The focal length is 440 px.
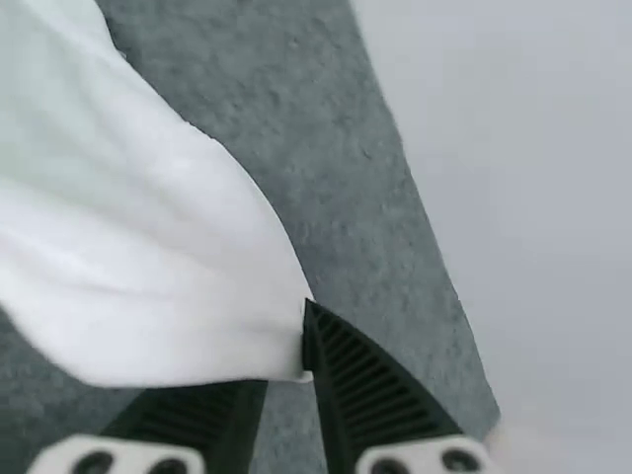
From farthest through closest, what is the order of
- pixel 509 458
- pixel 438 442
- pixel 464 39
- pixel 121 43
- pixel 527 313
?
pixel 509 458
pixel 527 313
pixel 464 39
pixel 121 43
pixel 438 442

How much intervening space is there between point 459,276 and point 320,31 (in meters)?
0.263

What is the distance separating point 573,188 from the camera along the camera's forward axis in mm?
311

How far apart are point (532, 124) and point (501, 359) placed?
0.920ft

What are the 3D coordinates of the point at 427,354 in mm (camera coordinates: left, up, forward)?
(-100, -115, 442)

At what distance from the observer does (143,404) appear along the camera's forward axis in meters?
0.086

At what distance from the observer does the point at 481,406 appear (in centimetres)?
51.5

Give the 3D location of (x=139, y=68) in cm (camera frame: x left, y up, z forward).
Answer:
(10.3, 9.3, 24.7)

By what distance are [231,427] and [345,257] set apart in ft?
0.906

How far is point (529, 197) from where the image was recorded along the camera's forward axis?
1.113 ft

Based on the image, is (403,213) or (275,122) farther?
(403,213)

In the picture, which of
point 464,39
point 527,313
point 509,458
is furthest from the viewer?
point 509,458

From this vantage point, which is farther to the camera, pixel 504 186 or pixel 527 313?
pixel 527 313

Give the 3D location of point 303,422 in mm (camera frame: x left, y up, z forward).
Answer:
(17, -144, 348)

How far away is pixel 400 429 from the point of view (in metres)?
0.085

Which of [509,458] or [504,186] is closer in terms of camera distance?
[504,186]

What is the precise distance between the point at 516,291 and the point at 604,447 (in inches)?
7.58

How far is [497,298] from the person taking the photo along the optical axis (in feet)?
1.410

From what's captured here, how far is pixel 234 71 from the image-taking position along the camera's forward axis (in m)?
0.283

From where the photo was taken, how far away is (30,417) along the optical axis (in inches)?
9.11

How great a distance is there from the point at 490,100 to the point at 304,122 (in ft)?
0.427

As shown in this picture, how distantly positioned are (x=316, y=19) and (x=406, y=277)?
0.229 metres

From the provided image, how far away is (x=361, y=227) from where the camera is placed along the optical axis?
0.368 m
